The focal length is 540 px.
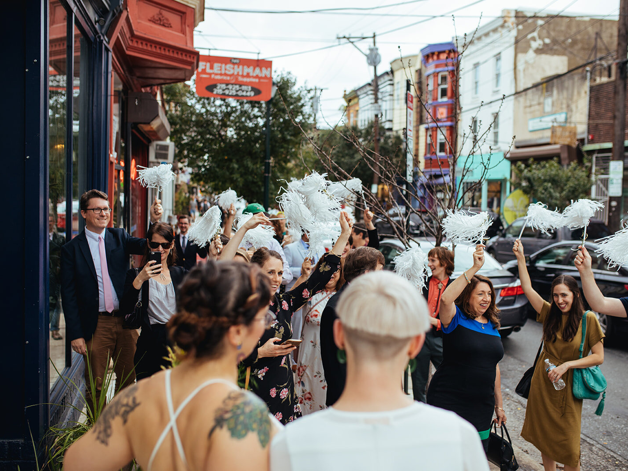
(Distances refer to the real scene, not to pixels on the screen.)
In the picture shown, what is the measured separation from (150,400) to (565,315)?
10.5 ft

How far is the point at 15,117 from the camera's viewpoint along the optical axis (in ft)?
11.2

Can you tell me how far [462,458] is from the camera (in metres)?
1.38

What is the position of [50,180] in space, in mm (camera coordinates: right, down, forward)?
(-2091, -438, 4343)

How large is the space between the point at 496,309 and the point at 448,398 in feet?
2.24

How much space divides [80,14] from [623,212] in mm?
19744

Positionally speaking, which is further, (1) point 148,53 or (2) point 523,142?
(2) point 523,142

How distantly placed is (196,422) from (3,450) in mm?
2761

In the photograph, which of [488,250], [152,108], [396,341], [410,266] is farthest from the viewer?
[488,250]

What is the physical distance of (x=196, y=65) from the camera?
8635 mm

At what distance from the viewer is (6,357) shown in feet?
11.3

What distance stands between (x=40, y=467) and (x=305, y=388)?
183 cm

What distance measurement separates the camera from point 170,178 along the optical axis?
15.5ft

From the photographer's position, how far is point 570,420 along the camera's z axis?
3.61m

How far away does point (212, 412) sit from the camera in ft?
4.68

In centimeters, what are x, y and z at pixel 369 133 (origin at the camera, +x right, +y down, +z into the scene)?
(284, -521, 2752)

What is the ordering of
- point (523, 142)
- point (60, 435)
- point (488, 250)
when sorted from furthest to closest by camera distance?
point (523, 142), point (488, 250), point (60, 435)

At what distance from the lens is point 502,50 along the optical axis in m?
27.9

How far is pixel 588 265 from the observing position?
3.37 meters

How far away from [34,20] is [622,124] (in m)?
14.0

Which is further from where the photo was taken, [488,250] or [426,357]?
[488,250]

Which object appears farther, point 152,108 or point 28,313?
point 152,108

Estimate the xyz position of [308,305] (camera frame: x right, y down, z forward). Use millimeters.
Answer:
(-40, 538, 4170)
